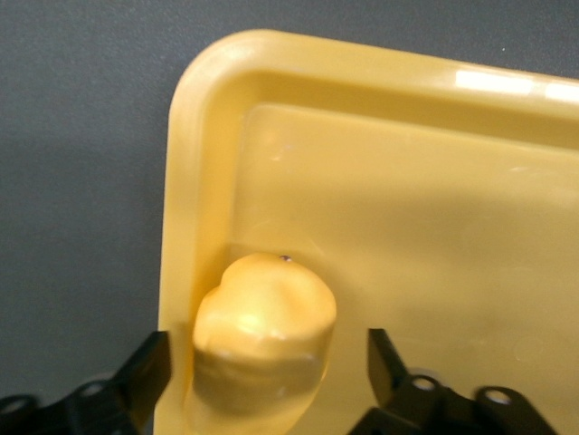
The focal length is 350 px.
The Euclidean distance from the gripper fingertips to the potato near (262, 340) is 33 mm.
